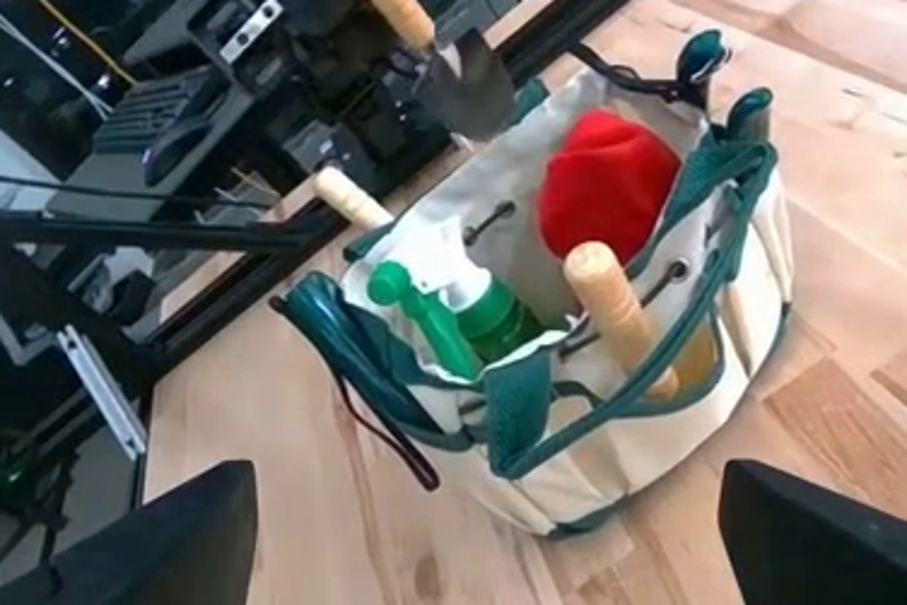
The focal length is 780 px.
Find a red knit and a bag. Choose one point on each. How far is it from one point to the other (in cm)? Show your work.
Red knit: pixel (611, 174), depth ≈ 30.0 cm
Bag: pixel (546, 437), depth ≈ 30.1 cm
Offset across the image ≈ 10.4 cm
Depth offset = 30.1 - 30.0 = 0.1 cm
Straight-line distance = sqrt(offset across the image^2 + depth offset^2) = sqrt(10.4^2 + 0.1^2) = 10.4 cm
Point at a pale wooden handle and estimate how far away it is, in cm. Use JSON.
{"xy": [336, 186], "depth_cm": 40.6}
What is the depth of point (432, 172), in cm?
74.7
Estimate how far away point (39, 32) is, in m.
3.344
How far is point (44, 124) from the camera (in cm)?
350.7
